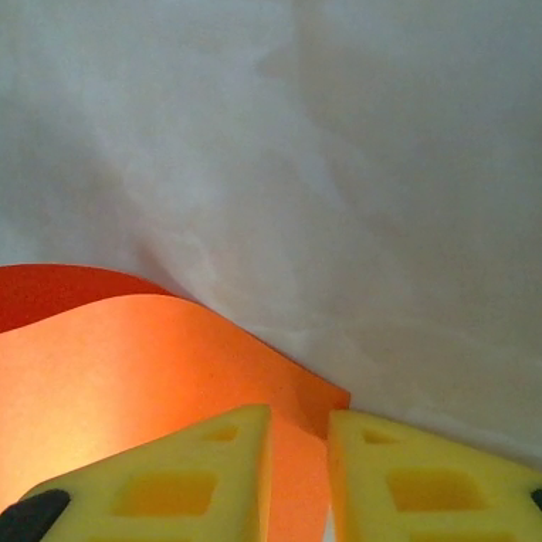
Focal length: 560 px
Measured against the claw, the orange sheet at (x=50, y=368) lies left.
